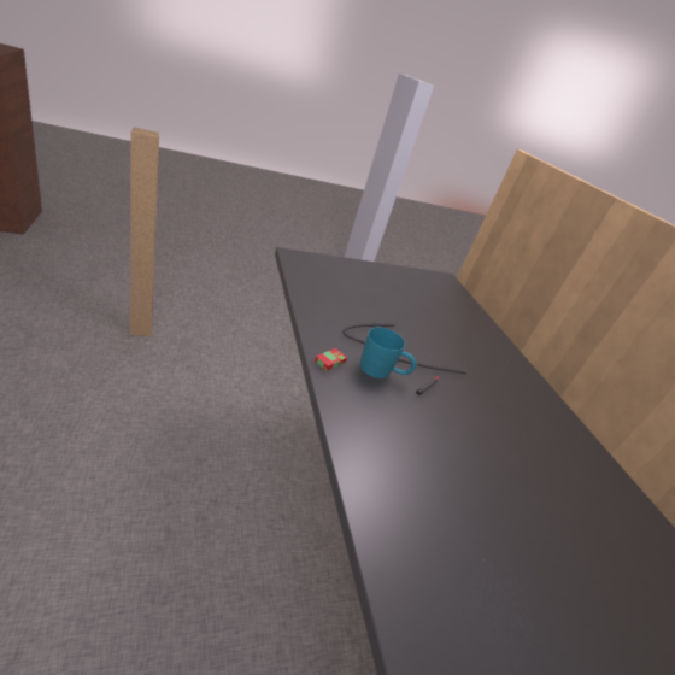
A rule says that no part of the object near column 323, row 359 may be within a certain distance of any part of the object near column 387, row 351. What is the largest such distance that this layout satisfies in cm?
3.2 cm
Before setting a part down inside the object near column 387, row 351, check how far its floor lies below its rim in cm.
7.7 cm
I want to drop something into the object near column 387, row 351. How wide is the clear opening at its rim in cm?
8.2 cm
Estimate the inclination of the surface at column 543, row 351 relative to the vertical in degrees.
0 degrees
